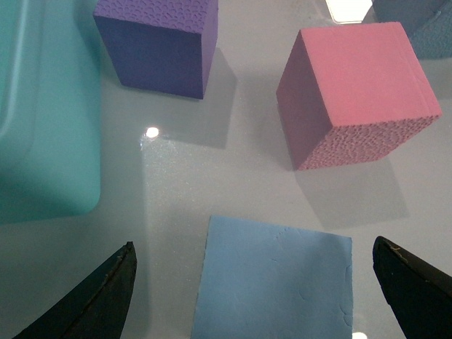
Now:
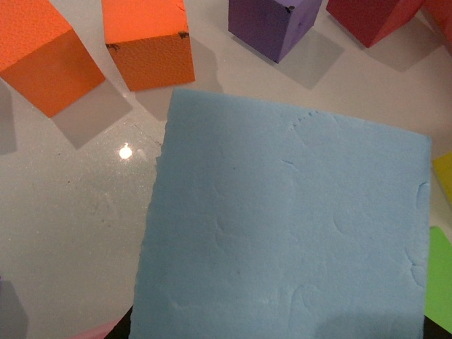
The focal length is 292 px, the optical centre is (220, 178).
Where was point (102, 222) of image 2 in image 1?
[305, 22]
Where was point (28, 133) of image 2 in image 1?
out of view
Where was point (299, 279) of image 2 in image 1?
moved
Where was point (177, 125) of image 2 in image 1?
moved
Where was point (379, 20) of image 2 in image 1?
out of view
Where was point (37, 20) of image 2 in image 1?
out of view
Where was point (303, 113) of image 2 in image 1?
moved
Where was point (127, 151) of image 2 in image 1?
out of view
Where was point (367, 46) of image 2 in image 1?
out of view
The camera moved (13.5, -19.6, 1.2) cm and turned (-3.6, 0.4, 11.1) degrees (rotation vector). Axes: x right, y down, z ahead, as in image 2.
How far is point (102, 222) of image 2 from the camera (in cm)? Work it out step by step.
In image 1: (305, 22)
Lens distortion: small
Corrected for the turn = (305, 22) rotated by (3.6, -0.4, -11.1) degrees = (271, -16)
Shift in y = -16 - 222 = -238 px
Pixels from centre = -16 - 178 = -194 px
Depth = (focal length * move down - pixels from centre * move ahead) / shift = (292 * (-19.6) - (-194) * 1.2) / (-238) = (-5723.2 - (-232.8)) / (-238) = -5490.4 / (-238) = 23.1 cm
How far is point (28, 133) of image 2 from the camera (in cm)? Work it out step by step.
In image 1: out of view, so can't triangulate
Depth by eye ≈ 25.0 cm
